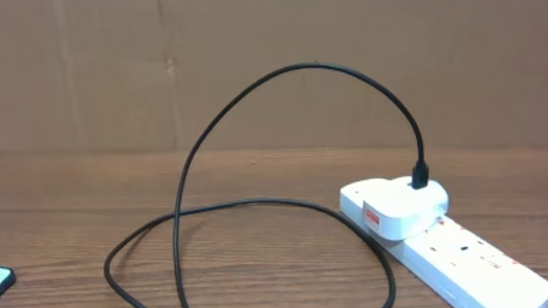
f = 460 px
Which is nearer in depth, point [376, 110] or point [36, 254]?
Options: point [36, 254] | point [376, 110]
point [36, 254]
What distance is point [296, 256] from the camera at?
Options: 23 cm | 41 cm | 74 cm | 132 cm
41 cm
Point [506, 213] and point [129, 180]: which one is nearer to the camera?
Options: point [506, 213] | point [129, 180]
point [506, 213]
Please report the distance between the lens and point [98, 114].
Options: 224 cm | 63 cm | 119 cm
63 cm
How much distance separates the camera from point [249, 0]?
Options: 56 cm | 27 cm
56 cm
